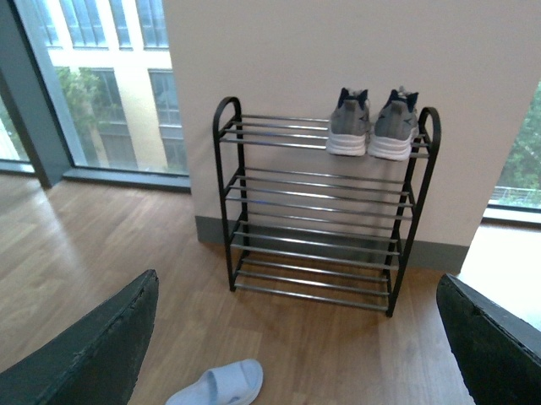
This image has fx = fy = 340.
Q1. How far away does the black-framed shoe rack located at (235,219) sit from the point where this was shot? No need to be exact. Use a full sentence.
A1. The black-framed shoe rack located at (235,219) is at a depth of 115 centimetres.

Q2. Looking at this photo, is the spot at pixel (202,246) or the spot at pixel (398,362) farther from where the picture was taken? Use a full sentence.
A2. Of the spot at pixel (202,246) and the spot at pixel (398,362), the more distant from the viewpoint is the spot at pixel (202,246).

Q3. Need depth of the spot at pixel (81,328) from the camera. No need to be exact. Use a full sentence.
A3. Along the camera's viewing axis, the spot at pixel (81,328) is 7 centimetres out.

